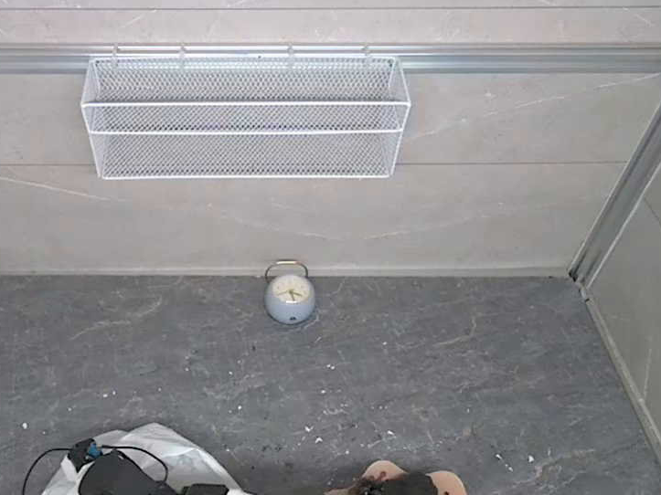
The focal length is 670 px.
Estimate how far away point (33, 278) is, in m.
1.233
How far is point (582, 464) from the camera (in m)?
0.989
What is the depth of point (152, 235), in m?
1.204
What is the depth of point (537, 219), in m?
1.174
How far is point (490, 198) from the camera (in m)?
1.144
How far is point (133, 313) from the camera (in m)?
1.171
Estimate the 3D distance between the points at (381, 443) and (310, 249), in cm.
39.5
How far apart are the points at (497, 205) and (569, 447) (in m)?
0.422
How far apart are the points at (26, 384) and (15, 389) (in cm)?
2.1
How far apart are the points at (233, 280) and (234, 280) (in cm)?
0.2
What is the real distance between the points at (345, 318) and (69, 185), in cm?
52.5
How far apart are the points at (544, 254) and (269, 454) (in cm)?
67.0
